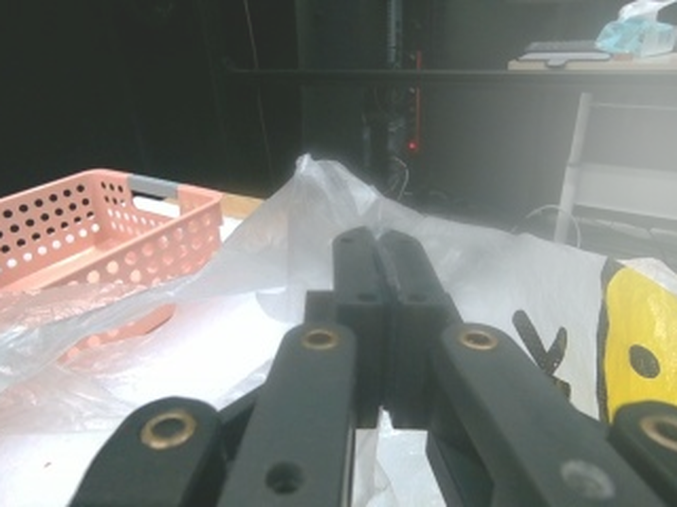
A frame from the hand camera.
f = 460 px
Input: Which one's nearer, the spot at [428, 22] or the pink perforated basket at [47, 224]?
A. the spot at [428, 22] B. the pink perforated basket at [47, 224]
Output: B
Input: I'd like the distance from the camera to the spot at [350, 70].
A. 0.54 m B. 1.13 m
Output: B
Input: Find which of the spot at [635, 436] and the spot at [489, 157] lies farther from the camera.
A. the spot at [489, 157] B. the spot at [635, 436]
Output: A
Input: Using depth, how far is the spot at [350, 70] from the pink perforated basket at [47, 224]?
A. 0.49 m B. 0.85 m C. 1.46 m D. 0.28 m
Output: B
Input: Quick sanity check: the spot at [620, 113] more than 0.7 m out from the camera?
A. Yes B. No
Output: A
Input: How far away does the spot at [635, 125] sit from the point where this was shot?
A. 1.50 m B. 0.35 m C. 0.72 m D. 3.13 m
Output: A
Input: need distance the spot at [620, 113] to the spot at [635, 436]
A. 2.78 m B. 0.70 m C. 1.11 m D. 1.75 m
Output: D
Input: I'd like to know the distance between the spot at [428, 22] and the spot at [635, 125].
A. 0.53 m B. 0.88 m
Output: B
